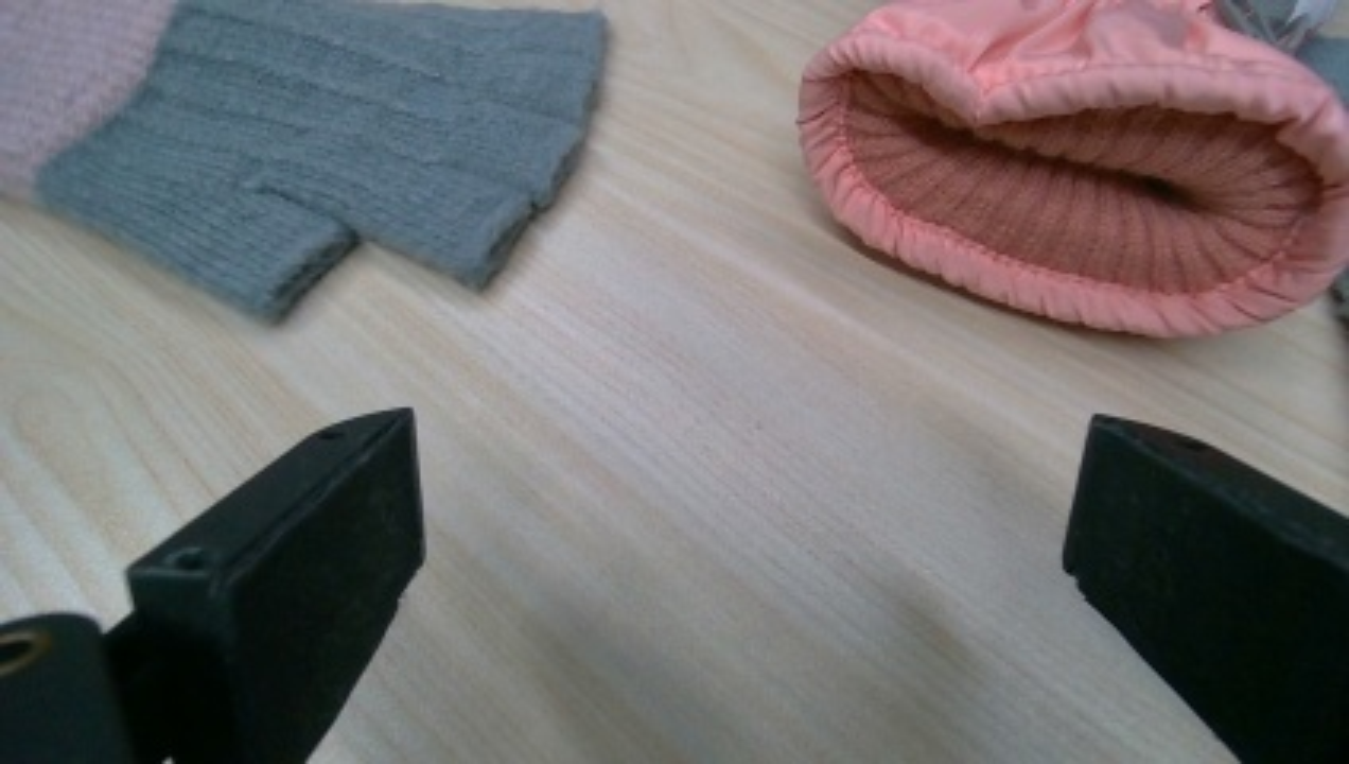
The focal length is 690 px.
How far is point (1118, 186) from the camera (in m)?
0.131
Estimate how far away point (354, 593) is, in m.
0.072
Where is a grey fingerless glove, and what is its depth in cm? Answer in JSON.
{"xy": [332, 132], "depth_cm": 17.3}
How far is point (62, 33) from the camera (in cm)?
19.4
